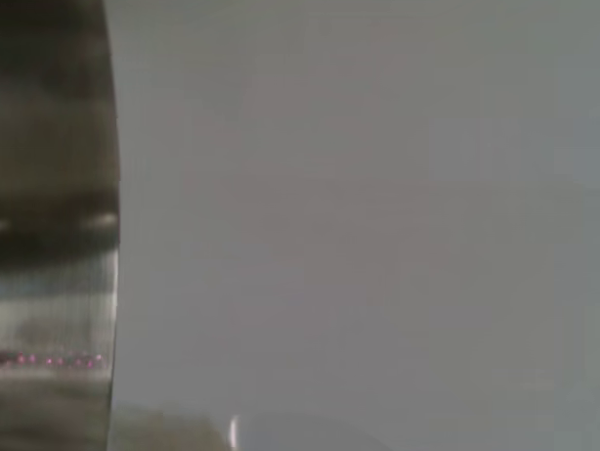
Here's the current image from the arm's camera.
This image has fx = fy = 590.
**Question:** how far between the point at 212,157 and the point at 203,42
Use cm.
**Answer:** 11.2 centimeters

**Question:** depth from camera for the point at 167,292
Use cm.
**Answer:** 47.4 centimeters

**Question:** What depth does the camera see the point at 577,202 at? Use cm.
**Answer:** 52.6 centimeters

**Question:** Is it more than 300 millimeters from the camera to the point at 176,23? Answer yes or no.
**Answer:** Yes

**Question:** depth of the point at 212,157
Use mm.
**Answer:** 524 millimeters

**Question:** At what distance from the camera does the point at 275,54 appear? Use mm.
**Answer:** 555 millimeters

